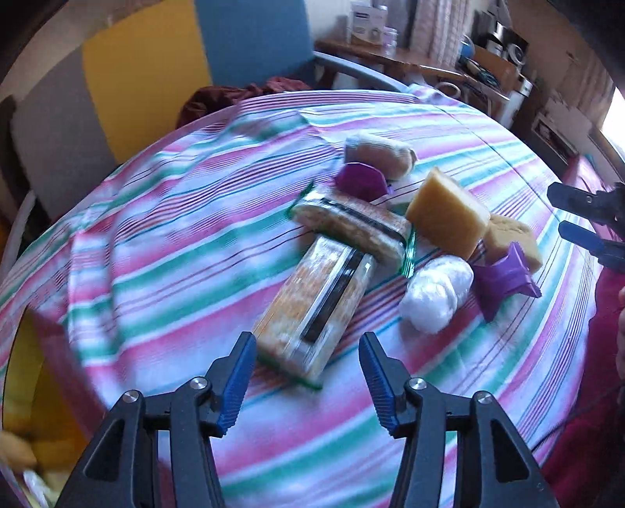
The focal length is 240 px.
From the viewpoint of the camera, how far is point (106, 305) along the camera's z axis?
16.6 centimetres

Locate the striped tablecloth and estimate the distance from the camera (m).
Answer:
[163,250], 0.188 m

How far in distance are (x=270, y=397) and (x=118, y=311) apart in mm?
144

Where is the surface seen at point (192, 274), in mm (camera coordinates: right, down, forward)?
(-93, 1, 179)

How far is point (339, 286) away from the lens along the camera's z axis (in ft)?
0.514

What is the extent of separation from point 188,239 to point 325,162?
16.4 cm

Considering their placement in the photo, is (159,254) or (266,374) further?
(159,254)

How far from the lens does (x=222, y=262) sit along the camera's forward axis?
185mm

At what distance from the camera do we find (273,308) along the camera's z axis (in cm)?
14.9

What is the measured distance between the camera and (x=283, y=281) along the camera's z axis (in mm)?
179

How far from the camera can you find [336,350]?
155mm

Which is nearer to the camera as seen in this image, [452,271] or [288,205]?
[452,271]

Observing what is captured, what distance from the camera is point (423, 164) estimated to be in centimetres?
25.7

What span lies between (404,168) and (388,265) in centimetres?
10.8

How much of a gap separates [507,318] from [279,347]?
202mm

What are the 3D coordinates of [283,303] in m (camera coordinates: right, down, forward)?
(-0.015, 0.020, 0.150)

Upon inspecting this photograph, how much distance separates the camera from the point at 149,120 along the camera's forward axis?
508 mm

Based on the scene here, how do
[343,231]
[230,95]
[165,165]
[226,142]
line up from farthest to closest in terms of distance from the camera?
[230,95] > [226,142] > [165,165] > [343,231]
